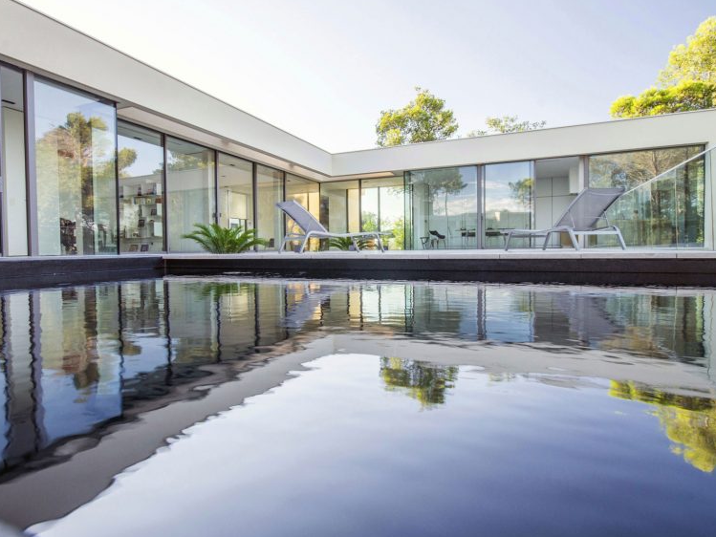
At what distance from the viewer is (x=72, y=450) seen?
2.20ft

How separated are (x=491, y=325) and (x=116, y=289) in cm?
342

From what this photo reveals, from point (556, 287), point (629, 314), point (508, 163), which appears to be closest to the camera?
point (629, 314)

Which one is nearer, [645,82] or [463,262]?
[463,262]

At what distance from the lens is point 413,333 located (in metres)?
1.68

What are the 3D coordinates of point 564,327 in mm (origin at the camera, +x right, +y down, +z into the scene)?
(825, 234, 1811)

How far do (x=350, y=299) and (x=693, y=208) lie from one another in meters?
7.07

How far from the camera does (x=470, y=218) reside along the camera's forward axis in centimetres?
1313

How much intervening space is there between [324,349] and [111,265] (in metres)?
6.19

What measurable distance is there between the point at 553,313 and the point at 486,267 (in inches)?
114

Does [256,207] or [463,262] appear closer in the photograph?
[463,262]

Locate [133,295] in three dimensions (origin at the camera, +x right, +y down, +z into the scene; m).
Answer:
(-1.67, 0.20, 3.36)

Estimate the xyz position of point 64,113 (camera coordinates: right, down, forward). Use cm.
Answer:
(-467, -247, 712)

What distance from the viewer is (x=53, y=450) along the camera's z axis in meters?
0.67

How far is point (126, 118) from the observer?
29.2 ft

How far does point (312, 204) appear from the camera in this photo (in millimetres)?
16095

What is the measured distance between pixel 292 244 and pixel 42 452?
1396 cm

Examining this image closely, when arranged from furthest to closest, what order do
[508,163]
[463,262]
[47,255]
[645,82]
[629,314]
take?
1. [645,82]
2. [508,163]
3. [47,255]
4. [463,262]
5. [629,314]

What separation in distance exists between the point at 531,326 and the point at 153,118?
9136mm

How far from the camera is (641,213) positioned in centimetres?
830

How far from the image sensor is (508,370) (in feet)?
3.80

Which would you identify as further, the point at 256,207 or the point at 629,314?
the point at 256,207

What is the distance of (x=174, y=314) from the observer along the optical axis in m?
2.24
